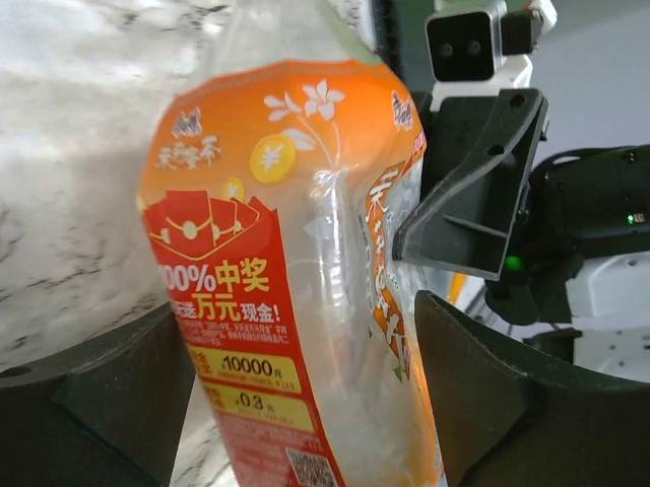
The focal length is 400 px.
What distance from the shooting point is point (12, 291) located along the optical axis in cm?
12.8

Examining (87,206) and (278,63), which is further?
(87,206)

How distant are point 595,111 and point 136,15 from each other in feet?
2.216

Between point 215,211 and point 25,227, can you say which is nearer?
point 215,211

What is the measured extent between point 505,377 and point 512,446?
0.012 meters

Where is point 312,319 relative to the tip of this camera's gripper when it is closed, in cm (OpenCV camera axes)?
(0.3, -0.3, -5.9)

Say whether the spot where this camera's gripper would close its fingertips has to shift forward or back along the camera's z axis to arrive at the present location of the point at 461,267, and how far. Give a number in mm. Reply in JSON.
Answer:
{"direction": "forward", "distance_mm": 46}

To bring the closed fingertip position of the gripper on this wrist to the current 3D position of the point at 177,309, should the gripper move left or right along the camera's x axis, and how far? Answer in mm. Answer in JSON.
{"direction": "left", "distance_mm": 33}

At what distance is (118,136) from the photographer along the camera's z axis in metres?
0.157

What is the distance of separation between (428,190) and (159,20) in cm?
16.4

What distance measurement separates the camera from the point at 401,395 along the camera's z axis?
0.114 meters

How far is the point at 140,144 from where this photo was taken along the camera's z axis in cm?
16.5

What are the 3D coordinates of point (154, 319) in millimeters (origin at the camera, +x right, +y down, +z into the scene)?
(-49, 20, 112)

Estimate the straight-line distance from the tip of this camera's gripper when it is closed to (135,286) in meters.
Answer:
0.073

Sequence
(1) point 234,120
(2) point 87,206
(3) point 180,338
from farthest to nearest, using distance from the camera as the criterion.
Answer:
(2) point 87,206
(3) point 180,338
(1) point 234,120

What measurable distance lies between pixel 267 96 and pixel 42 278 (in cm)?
10.6

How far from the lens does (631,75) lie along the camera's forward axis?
1.894 feet

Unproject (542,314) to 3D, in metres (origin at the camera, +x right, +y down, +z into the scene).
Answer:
(0.174, 0.053, 0.321)

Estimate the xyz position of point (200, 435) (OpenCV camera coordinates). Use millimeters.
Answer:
(-61, 89, 187)

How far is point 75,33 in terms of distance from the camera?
0.145 meters

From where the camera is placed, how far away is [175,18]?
0.179 metres

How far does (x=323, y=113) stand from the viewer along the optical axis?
86 mm

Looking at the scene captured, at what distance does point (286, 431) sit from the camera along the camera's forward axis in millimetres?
103

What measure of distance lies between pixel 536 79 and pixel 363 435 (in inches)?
27.97

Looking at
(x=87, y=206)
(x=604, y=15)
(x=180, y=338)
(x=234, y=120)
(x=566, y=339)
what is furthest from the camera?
(x=604, y=15)

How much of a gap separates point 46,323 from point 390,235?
12.6 centimetres

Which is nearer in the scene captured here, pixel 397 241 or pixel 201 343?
pixel 201 343
